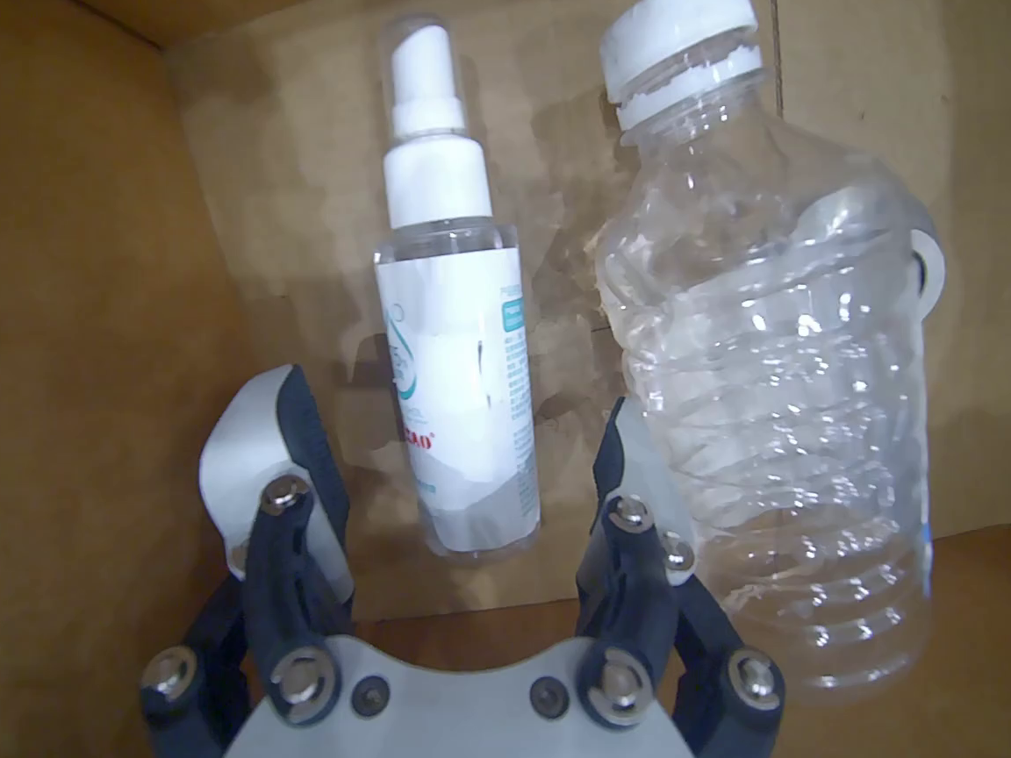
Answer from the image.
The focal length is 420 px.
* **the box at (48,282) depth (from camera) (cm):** 7.7
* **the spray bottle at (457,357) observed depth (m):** 0.100
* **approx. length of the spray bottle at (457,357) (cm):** 12.9
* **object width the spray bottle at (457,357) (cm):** 3.5
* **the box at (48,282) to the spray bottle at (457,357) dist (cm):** 8.4
